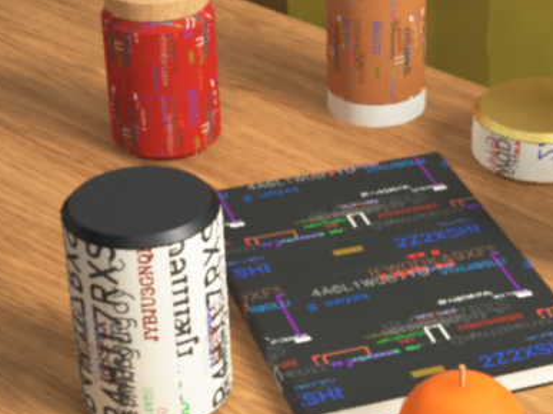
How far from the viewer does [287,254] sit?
0.96 meters

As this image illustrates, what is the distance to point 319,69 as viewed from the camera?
119.1 centimetres

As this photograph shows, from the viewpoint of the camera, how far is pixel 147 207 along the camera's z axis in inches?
32.01

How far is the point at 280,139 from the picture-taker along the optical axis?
1.10 meters

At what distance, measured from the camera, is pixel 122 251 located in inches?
31.15

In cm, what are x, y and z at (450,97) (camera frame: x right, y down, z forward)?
(11.4, -7.1, 114.8)

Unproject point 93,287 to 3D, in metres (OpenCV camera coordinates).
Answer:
(-0.083, 0.037, 0.808)

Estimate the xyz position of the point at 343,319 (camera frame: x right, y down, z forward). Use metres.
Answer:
(0.034, 0.057, 0.902)

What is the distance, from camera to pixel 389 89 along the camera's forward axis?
3.618 ft

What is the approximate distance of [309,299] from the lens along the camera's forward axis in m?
0.92

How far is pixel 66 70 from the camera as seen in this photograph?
3.943 ft

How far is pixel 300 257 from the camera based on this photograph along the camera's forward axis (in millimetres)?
955
